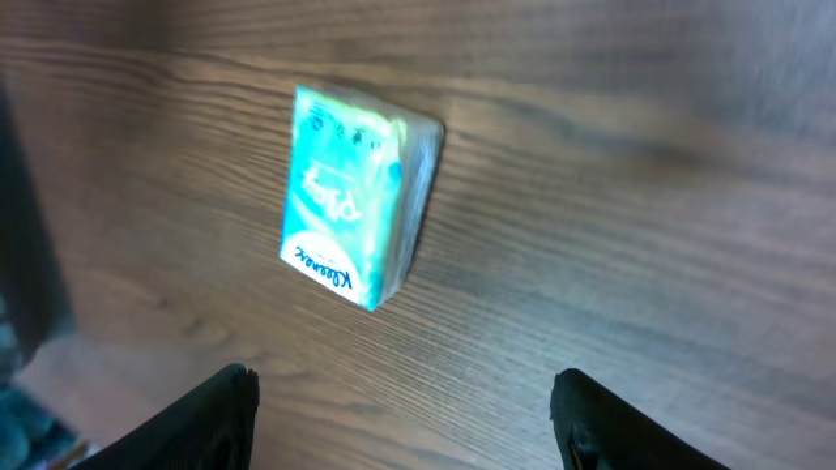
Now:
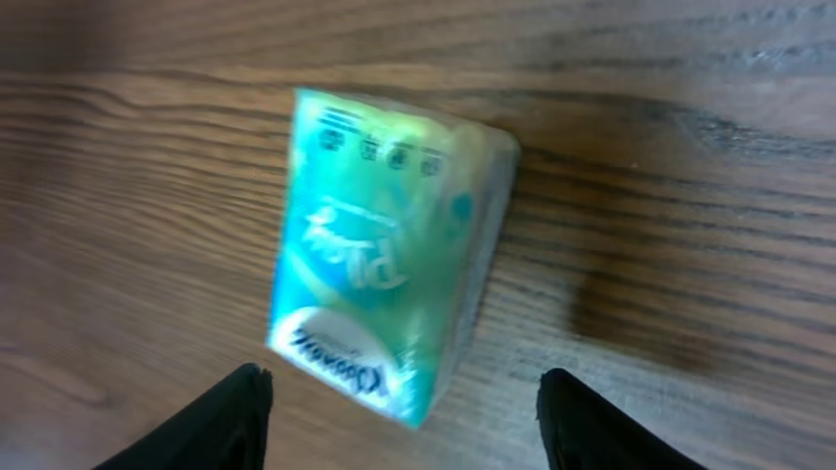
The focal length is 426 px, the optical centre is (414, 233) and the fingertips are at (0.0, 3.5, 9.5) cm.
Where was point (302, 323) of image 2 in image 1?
[299, 242]
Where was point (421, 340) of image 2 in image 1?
[372, 254]
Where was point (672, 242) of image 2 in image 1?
[537, 198]
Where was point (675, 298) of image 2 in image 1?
[539, 234]
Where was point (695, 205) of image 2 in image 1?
[549, 174]
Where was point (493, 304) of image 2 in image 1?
[429, 235]
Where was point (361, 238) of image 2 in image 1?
[335, 188]
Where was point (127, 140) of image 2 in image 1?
[175, 105]
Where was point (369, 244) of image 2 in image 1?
[339, 192]
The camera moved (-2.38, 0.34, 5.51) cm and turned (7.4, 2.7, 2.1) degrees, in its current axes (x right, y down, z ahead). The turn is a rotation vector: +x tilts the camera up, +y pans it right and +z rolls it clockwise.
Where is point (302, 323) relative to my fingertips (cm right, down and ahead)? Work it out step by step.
Match in image 1: (299, 242)
Lens distortion: small
Corrected for the turn = (299, 242) rotated by (-7.4, -2.7, -2.1) degrees = (277, 303)
Shift in x = 277 - 302 = -25 px
Pixels from centre = 277 - 414 = -137 px
Depth = (focal length * move right - pixels from centre * move ahead) / shift = (426 * (-2.38) - (-137) * 5.51) / (-25) = (-1013.88 - (-754.87)) / (-25) = -259.01 / (-25) = 10.4 cm
Right of the camera = (x - centre x) * depth / focal length = (302 - 414) * 10.4 / 426 = -2.7 cm
Down from the camera = (y - centre y) * depth / focal length = (323 - 233) * 10.4 / 426 = 2.2 cm
From the fingertips = (right, down, depth) - fingertips = (-2.7, 2.2, 10.4) - (0.0, 3.5, 9.5) = (-2.7, -1.3, 0.9) cm
Between the fingers? maybe
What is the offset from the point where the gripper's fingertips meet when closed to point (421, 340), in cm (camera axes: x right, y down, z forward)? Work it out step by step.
Match in image 1: (372, 254)
Lens distortion: small
Corrected for the turn = (372, 254) rotated by (-7.4, -2.7, -2.1) degrees = (353, 312)
Shift in x = 353 - 421 = -68 px
Pixels from centre = 353 - 414 = -61 px
Depth = (focal length * move right - pixels from centre * move ahead) / shift = (426 * (-2.38) - (-61) * 5.51) / (-68) = (-1013.88 - (-336.11)) / (-68) = -677.77 / (-68) = 10.0 cm
Right of the camera = (x - centre x) * depth / focal length = (421 - 414) * 10.0 / 426 = 0.2 cm
Down from the camera = (y - centre y) * depth / focal length = (340 - 233) * 10.0 / 426 = 2.5 cm
From the fingertips = (right, down, depth) - fingertips = (0.2, 2.5, 10.0) - (0.0, 3.5, 9.5) = (0.2, -1.0, 0.5) cm
Between the fingers? maybe
